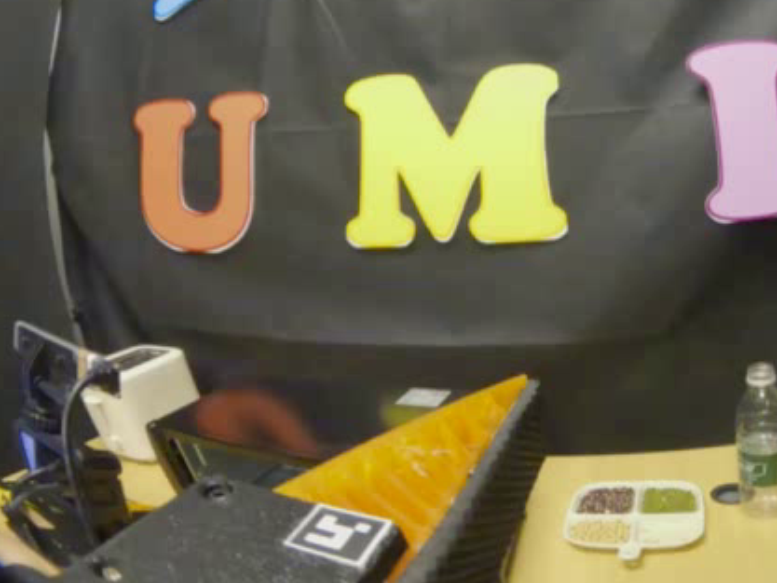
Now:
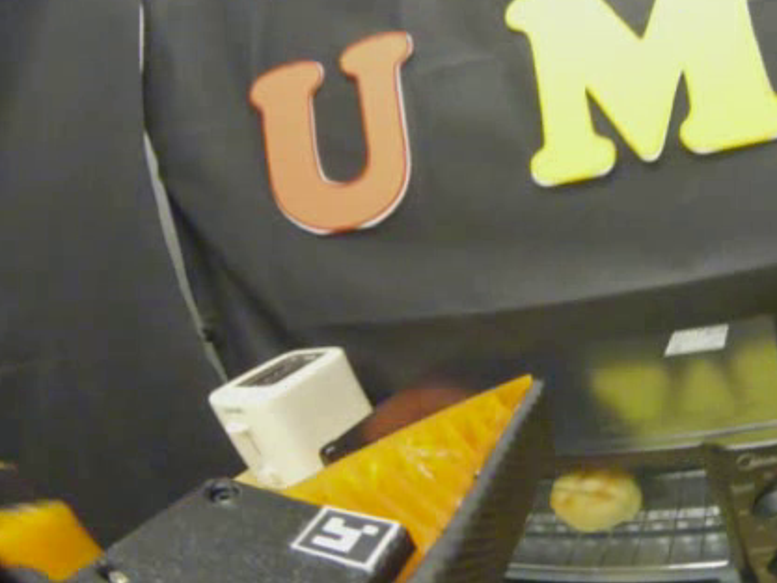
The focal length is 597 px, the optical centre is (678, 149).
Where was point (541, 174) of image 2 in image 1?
[353, 237]
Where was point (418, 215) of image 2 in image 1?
[254, 250]
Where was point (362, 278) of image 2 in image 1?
[205, 294]
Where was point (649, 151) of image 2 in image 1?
[442, 234]
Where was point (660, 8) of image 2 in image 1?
[471, 112]
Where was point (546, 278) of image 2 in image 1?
[344, 325]
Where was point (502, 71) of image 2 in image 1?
[334, 144]
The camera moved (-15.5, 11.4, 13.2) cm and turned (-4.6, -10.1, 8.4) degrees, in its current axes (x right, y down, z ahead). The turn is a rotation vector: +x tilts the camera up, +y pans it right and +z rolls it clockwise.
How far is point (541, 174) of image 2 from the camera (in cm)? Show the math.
Same point in image 1: (353, 237)
Lens distortion: too large to triangulate
Depth ≈ 79.0 cm
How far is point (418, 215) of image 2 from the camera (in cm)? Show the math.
Same point in image 1: (254, 250)
Lens distortion: too large to triangulate
Depth ≈ 79.8 cm
